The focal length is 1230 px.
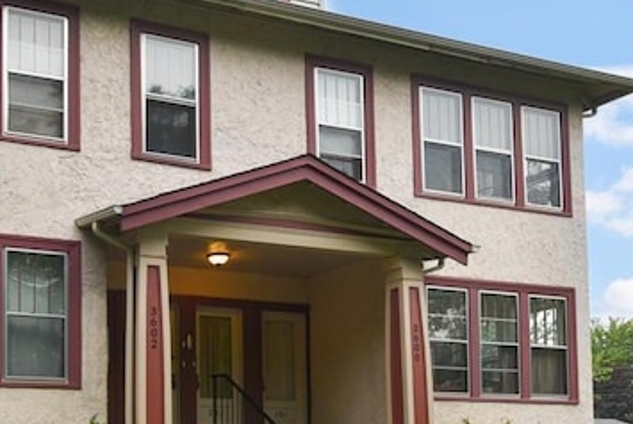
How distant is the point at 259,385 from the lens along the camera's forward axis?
17.8 metres

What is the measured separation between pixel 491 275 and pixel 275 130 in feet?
13.3

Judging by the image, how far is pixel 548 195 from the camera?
19349 mm

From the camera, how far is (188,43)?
1599cm

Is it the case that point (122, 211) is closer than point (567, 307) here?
Yes

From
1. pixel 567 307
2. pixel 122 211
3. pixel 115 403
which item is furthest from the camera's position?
pixel 567 307

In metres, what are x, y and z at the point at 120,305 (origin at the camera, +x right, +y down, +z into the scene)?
(-2.60, 1.25, 16.28)

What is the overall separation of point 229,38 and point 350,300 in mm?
4076

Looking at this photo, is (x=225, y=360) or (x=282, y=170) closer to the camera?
(x=282, y=170)

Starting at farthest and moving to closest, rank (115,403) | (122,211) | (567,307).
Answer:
(567,307)
(115,403)
(122,211)

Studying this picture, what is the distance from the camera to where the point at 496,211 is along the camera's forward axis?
18552mm

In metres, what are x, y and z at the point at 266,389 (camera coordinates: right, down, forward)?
(-0.73, 2.57, 17.92)

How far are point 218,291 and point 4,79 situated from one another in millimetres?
4801

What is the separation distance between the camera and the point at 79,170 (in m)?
14.7

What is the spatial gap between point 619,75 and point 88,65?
28.1ft

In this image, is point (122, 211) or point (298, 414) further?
point (298, 414)

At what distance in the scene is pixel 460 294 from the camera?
17.9 meters

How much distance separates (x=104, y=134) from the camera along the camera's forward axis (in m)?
15.0

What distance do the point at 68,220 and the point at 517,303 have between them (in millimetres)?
7275

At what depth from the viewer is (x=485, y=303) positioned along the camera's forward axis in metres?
18.2

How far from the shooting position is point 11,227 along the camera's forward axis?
14.1 m

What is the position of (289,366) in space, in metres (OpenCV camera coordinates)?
(-0.40, 2.27, 18.19)

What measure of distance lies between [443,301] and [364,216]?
9.42 feet
